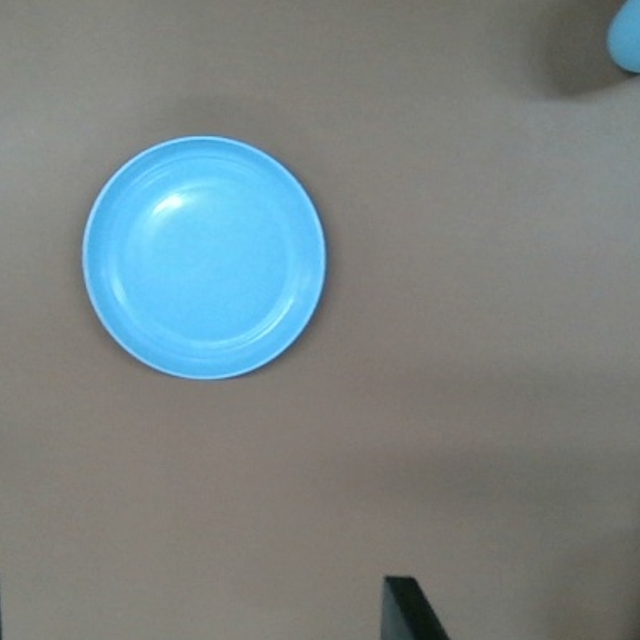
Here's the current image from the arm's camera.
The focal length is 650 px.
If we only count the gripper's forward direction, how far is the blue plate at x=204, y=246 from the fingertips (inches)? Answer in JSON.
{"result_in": 15.9}
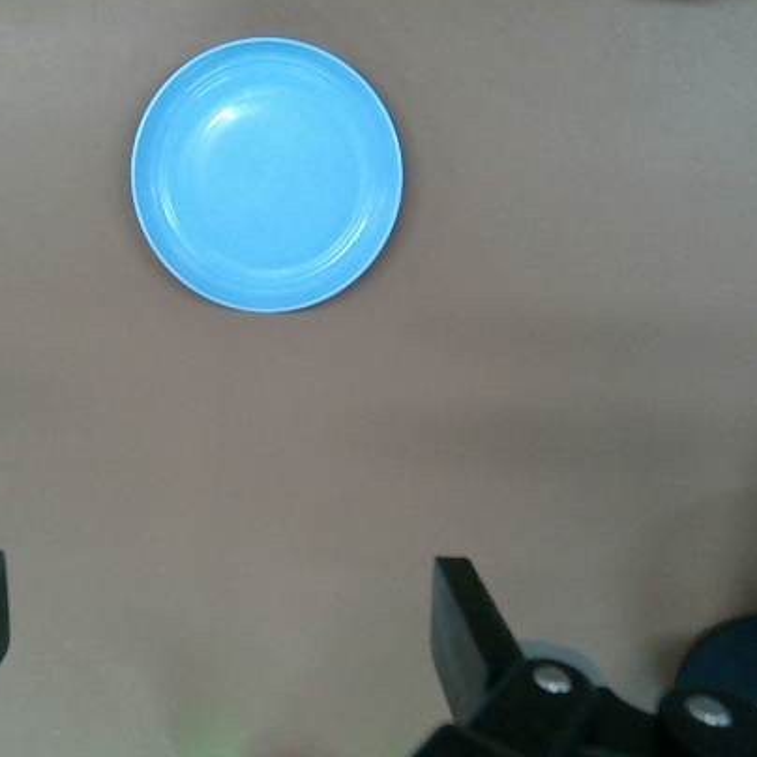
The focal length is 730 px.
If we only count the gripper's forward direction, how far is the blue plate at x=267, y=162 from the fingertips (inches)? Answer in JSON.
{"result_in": 15.7}
